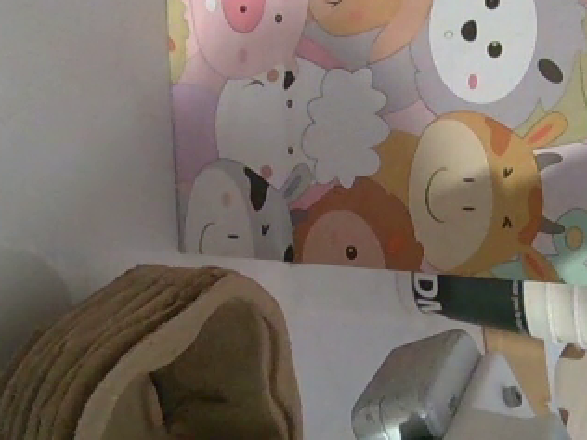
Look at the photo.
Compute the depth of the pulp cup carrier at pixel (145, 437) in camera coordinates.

26 cm

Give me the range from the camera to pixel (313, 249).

29 cm

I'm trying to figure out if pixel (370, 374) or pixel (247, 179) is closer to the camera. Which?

pixel (247, 179)

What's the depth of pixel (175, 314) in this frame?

21 cm

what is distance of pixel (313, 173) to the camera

29 cm

